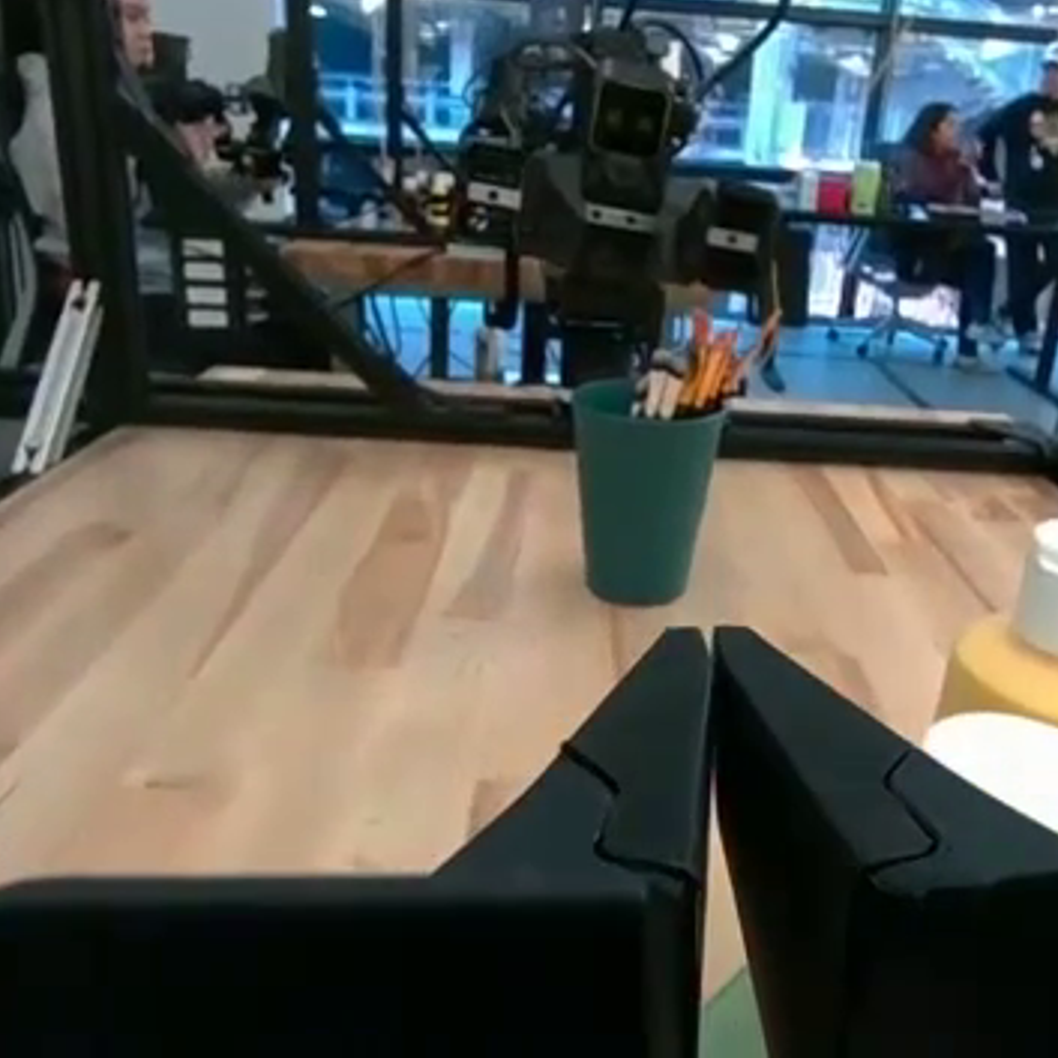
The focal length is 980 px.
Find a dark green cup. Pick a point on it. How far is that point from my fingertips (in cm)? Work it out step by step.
Where the fingertips would meet: at (732, 674), depth: about 10.9 cm
Dark green cup: at (645, 460), depth: about 47.9 cm
Forward = object depth - fingertip depth = 47.9 - 10.9 = 37.0 cm
Right of the fingertips: about -0.7 cm
Down from the fingertips: about -4.2 cm
Distance = sqrt(forward^2 + right^2 + down^2) = sqrt(37.0^2 + (-0.7)^2 + (-4.2)^2) = 37.2 cm
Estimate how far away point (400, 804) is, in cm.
35.6
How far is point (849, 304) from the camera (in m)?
4.73
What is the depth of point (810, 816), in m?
0.07
